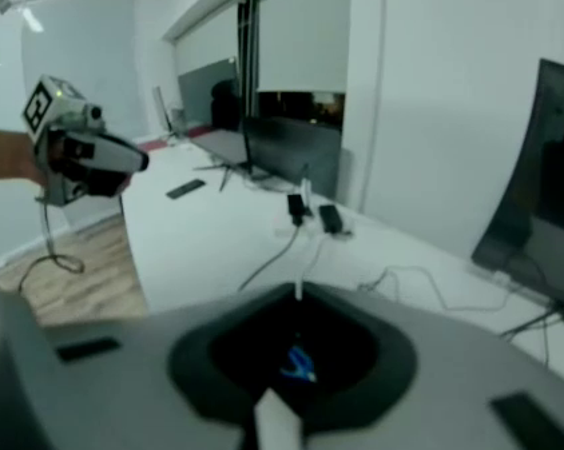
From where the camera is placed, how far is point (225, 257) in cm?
49.9

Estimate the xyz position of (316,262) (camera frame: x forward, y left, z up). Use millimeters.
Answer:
(476, -80, -90)

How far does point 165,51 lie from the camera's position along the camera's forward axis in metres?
1.512

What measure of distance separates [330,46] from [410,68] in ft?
1.402

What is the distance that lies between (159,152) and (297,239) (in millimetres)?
1272

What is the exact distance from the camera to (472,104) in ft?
1.002

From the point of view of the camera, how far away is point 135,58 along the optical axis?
140.2 centimetres

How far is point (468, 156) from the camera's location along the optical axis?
372 millimetres

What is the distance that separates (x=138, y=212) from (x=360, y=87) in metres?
0.855

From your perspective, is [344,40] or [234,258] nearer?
[234,258]

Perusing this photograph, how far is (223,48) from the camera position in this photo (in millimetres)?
1018

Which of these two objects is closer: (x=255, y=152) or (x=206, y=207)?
(x=206, y=207)

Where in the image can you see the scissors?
[300,362]

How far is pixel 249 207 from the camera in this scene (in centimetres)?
67.2

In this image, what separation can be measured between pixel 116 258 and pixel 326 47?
232.1 cm

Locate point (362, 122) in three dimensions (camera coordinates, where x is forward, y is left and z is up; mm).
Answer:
(520, -242, 303)

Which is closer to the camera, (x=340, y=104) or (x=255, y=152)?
(x=340, y=104)

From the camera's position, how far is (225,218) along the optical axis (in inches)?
24.75
